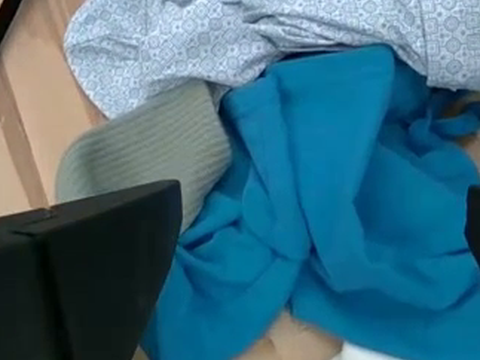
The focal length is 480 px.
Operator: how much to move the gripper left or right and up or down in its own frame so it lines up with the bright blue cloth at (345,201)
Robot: Go 1.9 centimeters right and 5.7 centimeters down.
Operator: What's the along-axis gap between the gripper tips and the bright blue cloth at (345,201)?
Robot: 10.0 centimeters or so.
